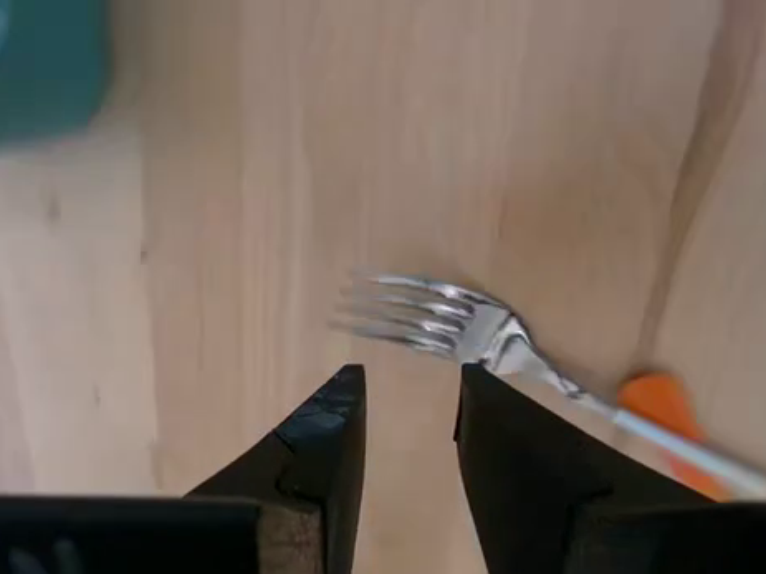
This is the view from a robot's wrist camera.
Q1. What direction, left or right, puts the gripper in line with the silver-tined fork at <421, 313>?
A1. right

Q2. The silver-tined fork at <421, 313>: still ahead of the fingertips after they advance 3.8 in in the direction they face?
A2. No

